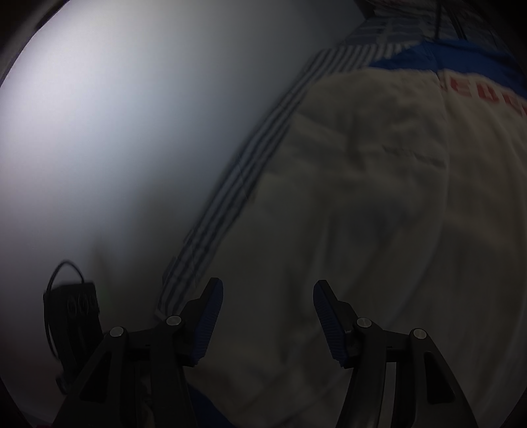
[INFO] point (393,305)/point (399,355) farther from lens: point (393,305)
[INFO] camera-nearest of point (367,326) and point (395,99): point (367,326)
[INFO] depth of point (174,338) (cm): 6.4
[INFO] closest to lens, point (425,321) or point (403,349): point (403,349)
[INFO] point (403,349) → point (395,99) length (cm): 31.2
